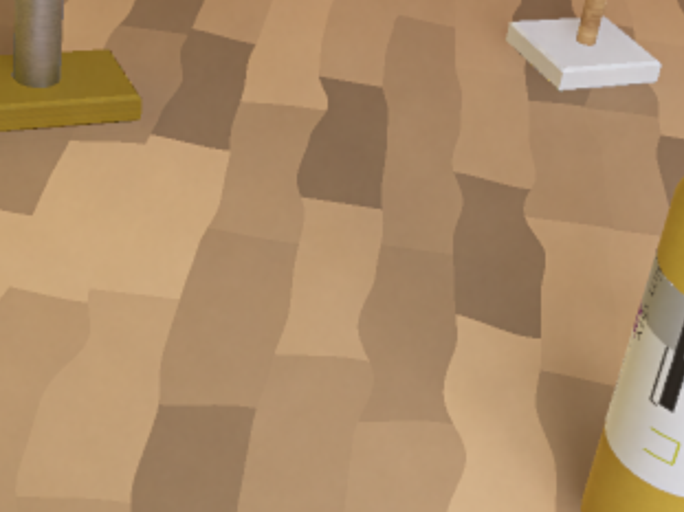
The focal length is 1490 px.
> Tell me the distance from the viewpoint to the surface at x=680, y=493. Use centimetres. Digits only.
50.6
> distance camera the surface at x=124, y=110
Use centimetres. Digits only.
74.0
> What's the depth to the surface at x=78, y=20, in centimetres? Digits only.
83.1
> If you measured straight from the surface at x=62, y=117 to the surface at x=78, y=20 with a ruler, what would you get, in centimetres? Digits only.
12.1
> Is the surface at x=161, y=310 in front of the surface at x=62, y=117, as seen from the camera?
Yes
> The surface at x=680, y=493 is how far from the surface at x=513, y=352, in centimetres? Digits only.
13.8
> Need depth of the surface at x=513, y=352 from the camera. Use centimetres. Digits only.
63.1
